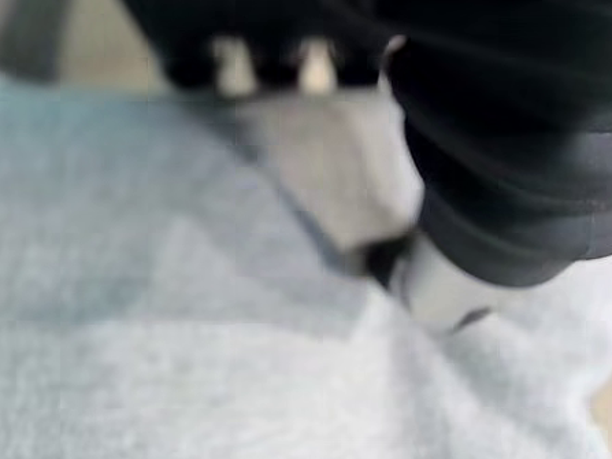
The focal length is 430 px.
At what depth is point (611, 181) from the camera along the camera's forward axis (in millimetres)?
58

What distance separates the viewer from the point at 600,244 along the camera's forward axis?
0.218 ft

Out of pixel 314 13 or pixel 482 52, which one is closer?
pixel 482 52

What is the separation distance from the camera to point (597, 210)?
6.3 centimetres

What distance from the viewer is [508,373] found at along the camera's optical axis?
0.358ft

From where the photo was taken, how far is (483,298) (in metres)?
0.10

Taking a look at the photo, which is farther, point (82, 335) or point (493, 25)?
point (82, 335)

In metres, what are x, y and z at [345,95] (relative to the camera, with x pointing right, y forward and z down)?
(0.010, 0.110, -0.035)

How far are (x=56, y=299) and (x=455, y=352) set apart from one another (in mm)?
95

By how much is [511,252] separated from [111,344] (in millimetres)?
80

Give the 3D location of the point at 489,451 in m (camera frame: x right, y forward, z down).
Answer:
(0.047, 0.106, 0.056)

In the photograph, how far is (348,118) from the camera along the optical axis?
0.357ft

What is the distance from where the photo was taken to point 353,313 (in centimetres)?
10.5

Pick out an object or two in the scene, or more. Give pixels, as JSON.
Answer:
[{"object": "puckered cushion fabric", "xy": [160, 403]}]

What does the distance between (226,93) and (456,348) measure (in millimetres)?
88

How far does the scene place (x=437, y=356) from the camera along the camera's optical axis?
0.11 meters

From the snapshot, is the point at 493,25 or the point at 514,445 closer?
the point at 493,25

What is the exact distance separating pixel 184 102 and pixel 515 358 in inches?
4.17
